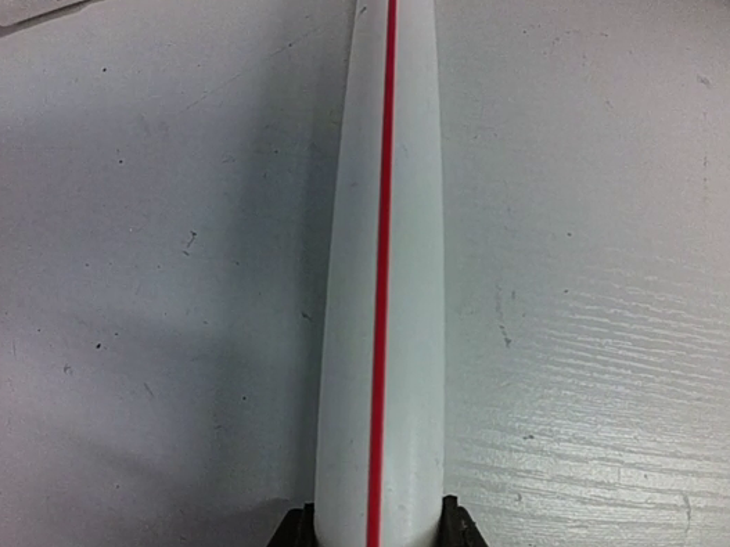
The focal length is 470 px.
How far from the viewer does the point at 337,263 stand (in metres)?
0.110

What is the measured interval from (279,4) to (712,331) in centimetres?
18.5

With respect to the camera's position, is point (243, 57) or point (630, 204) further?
point (243, 57)

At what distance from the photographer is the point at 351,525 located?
79mm

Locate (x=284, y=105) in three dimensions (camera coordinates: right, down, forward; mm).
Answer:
(-25, -52, 140)

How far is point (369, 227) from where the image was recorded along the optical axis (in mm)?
109

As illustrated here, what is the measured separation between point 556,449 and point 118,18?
0.770ft

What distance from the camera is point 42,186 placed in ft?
0.458

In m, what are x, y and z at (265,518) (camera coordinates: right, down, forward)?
(-0.023, 0.056, 0.096)

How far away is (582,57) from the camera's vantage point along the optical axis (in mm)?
141

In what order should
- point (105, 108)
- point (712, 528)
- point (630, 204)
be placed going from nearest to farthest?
1. point (712, 528)
2. point (630, 204)
3. point (105, 108)

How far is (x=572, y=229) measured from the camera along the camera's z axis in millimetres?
117

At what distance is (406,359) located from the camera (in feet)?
0.315

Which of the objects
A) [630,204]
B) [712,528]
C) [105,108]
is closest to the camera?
[712,528]

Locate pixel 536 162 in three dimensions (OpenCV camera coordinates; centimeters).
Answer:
(4.9, -3.2, 12.6)

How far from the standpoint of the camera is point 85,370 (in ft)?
0.370

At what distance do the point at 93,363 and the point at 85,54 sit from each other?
0.139 meters

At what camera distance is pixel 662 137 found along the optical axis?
0.416 feet

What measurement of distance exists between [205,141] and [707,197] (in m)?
0.157

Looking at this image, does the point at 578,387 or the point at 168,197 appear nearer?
the point at 578,387

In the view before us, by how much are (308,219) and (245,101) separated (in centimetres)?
5.1

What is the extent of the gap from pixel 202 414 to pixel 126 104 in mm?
115

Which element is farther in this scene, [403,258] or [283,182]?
[283,182]
